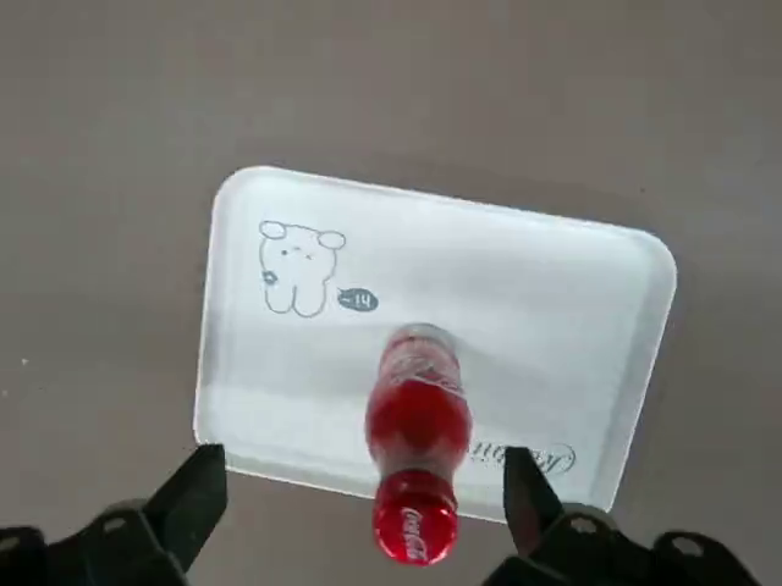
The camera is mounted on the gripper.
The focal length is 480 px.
Would the gripper have to move left or right to meet the red cap @ (416, 531)?
(a) left
(b) right
Answer: (b) right
Let me know the depth of the red cap @ (416, 531).
(a) 9 in
(b) 4 in
(c) 14 in
(d) 6 in
Answer: (d) 6 in
